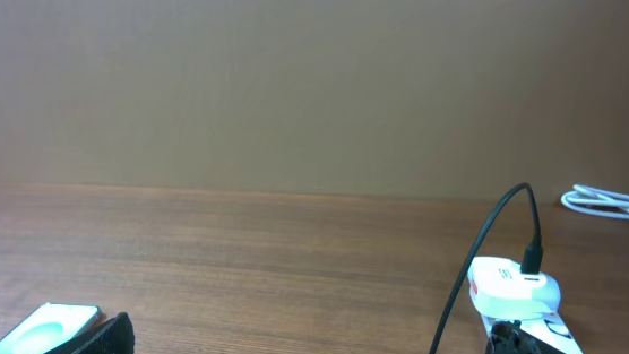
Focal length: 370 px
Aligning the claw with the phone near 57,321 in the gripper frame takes 0.250 meters to the left and 0.183 meters down.
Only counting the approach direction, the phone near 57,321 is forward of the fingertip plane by 0.202 meters.
